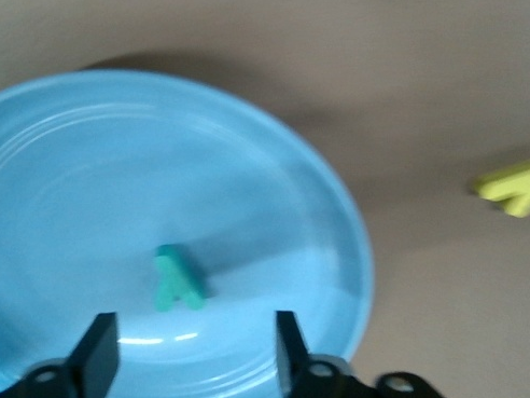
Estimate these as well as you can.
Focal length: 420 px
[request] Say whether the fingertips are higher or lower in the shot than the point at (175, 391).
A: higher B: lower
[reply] A: higher
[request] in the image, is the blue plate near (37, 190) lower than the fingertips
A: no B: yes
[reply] A: no
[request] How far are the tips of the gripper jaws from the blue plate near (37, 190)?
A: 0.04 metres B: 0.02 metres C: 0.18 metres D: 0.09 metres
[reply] D: 0.09 metres
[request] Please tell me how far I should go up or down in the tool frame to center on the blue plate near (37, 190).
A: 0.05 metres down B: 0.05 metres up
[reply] B: 0.05 metres up
